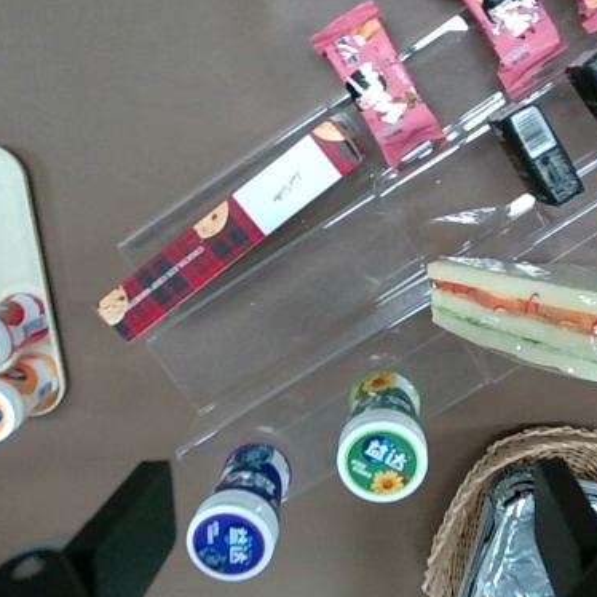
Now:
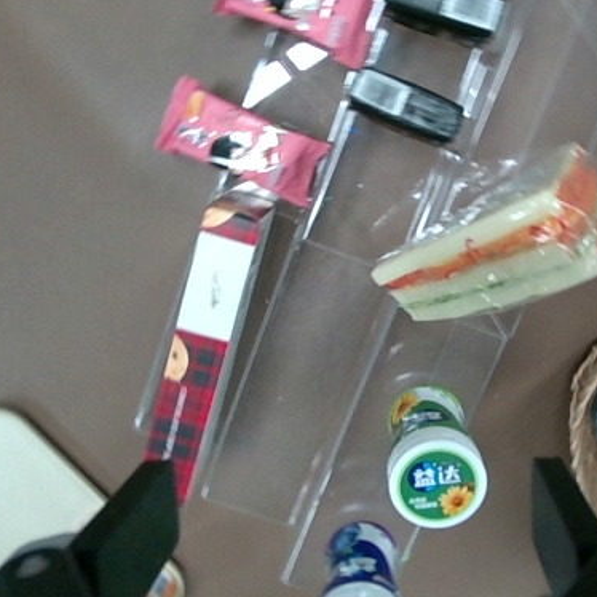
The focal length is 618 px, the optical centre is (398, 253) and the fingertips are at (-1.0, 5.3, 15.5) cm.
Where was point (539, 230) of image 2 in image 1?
out of view
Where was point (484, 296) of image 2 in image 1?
[515, 342]
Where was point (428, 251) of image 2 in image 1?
[493, 279]
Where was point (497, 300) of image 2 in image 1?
[522, 352]
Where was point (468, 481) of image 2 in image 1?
[407, 474]
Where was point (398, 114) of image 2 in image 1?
[533, 157]
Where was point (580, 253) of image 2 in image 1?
out of view
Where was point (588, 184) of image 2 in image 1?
out of view
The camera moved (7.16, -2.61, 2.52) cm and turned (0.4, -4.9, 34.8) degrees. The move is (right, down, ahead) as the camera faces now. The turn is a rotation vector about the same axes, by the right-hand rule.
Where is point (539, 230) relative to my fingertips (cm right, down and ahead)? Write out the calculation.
Same point in image 1: out of view, so can't triangulate
Depth: about 29.7 cm
Right of the camera = (x - centre x) * depth / focal length = (539 - 398) * 29.7 / 618 = 6.8 cm
Down from the camera = (y - centre y) * depth / focal length = (230 - 253) * 29.7 / 618 = -1.1 cm
From the fingertips = (right, down, depth) - fingertips = (6.8, -1.1, 29.7) - (-1.0, 5.3, 15.5) = (7.8, -6.4, 14.2) cm
Would the fingertips close on that exact spot? no
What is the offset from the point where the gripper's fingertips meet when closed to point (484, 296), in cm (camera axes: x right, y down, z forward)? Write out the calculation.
Same point in image 1: (515, 342)
Lens distortion: small
With the camera's turn undone = (515, 342) rotated by (-0.4, 4.9, -34.8) degrees = (600, 248)
Disparity in x = 600 - 484 = 116 px
Pixels from centre = 600 - 398 = 202 px
Depth = (focal length * move right - pixels from centre * move ahead) / disparity = (618 * 7.16 - 202 * 2.52) / 116 = (4424.88 - 509.04) / 116 = 3915.84 / 116 = 33.8 cm
Right of the camera = (x - centre x) * depth / focal length = (484 - 398) * 33.8 / 618 = 4.7 cm
Down from the camera = (y - centre y) * depth / focal length = (296 - 253) * 33.8 / 618 = 2.4 cm
From the fingertips = (right, down, depth) - fingertips = (4.7, 2.4, 33.8) - (-1.0, 5.3, 15.5) = (5.7, -2.9, 18.3) cm
Would the fingertips close on that exact spot? no
